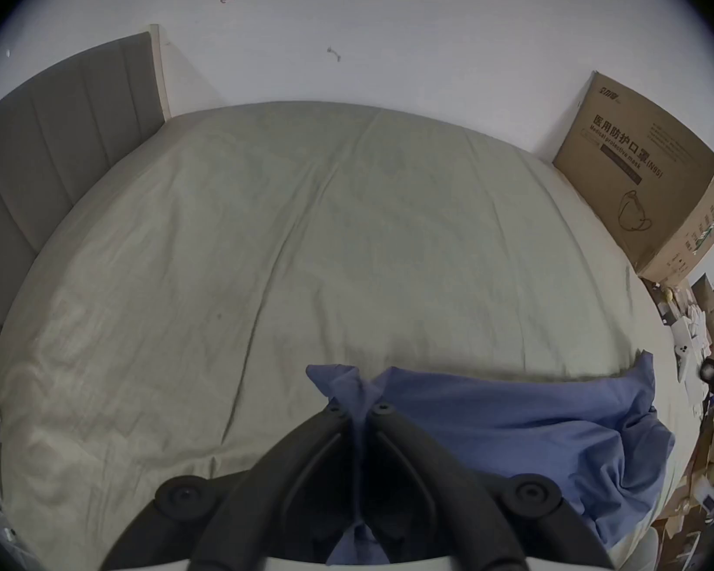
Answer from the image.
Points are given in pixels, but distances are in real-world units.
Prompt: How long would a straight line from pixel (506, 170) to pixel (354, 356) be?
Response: 0.596 m

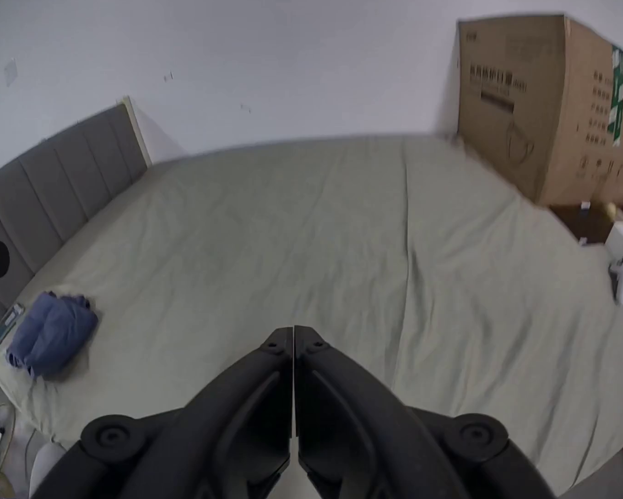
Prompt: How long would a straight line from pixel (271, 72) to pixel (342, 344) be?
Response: 1.001 m

